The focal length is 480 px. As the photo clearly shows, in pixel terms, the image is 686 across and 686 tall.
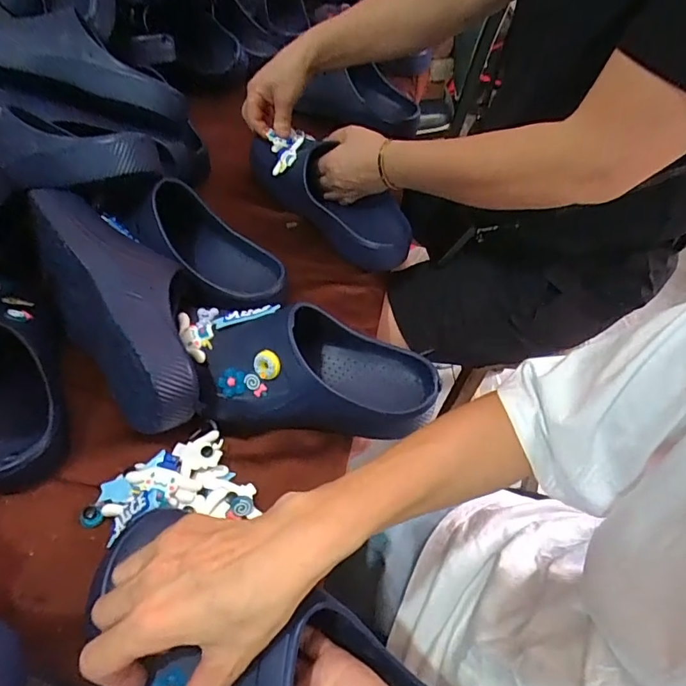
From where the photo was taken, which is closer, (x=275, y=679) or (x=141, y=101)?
(x=275, y=679)

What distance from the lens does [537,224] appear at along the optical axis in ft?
1.91

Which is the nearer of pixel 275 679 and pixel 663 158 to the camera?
pixel 275 679

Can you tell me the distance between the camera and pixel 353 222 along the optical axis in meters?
0.61

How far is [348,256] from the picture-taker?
24.12 inches

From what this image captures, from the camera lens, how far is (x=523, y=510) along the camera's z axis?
50.7 cm

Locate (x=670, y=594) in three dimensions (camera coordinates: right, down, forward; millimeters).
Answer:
(180, 138, 266)

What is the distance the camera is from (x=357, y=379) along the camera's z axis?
0.48 metres

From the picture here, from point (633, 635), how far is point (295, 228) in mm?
557

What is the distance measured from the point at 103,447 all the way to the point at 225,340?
0.15 metres

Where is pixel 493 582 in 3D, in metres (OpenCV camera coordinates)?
(0.134, 0.213, 0.431)

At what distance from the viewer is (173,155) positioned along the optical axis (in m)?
0.65

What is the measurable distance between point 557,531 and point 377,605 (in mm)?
192

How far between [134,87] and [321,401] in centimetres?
47.2

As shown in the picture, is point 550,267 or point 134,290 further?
point 550,267

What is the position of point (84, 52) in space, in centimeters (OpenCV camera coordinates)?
(-31.7, -35.6, 59.4)

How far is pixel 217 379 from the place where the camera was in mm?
437

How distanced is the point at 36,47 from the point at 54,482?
0.52m

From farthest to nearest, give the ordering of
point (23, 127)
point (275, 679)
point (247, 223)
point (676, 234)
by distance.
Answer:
point (247, 223)
point (676, 234)
point (23, 127)
point (275, 679)

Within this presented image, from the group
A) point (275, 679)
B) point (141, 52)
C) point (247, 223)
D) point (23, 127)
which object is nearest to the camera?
point (275, 679)

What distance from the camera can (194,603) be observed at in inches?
9.56

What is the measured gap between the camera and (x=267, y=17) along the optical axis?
106.6 centimetres

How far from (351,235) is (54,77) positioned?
419 millimetres
